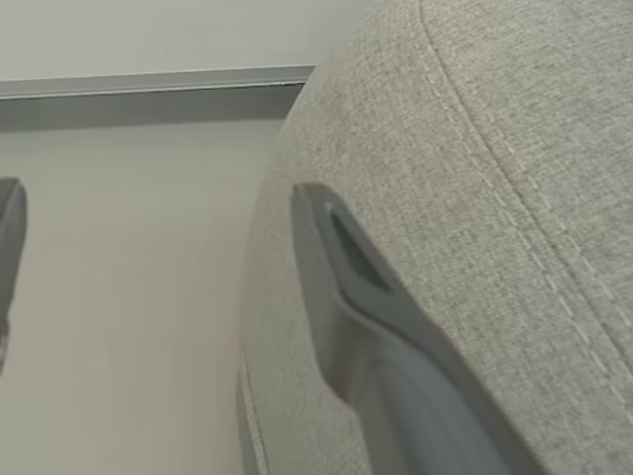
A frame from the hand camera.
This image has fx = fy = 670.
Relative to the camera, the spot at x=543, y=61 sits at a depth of 20.6cm.
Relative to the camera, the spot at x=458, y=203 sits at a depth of 19.6cm.
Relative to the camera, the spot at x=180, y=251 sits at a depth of 54.9cm.
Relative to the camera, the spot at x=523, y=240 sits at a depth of 18.1cm.
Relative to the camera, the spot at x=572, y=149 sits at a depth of 18.7cm.
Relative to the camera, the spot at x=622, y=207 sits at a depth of 17.6cm.
